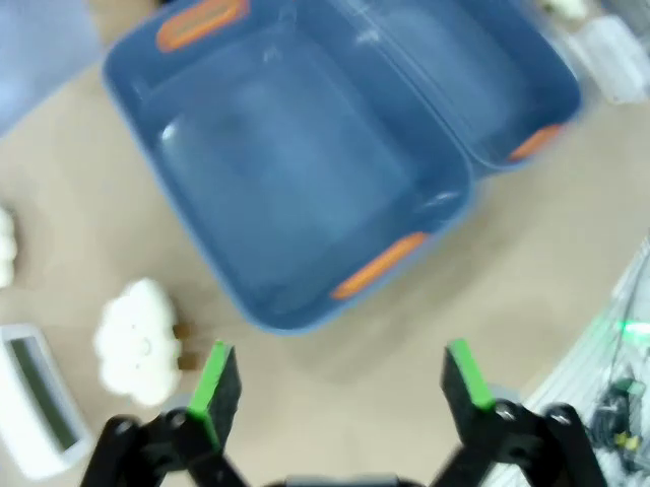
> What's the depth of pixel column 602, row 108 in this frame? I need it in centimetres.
42.1
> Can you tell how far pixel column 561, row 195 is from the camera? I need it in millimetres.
384
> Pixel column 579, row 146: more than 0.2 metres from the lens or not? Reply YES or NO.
YES
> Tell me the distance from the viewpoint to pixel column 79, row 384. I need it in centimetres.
27.9
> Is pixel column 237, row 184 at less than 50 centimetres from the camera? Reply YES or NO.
YES
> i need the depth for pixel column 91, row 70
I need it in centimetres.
32.1
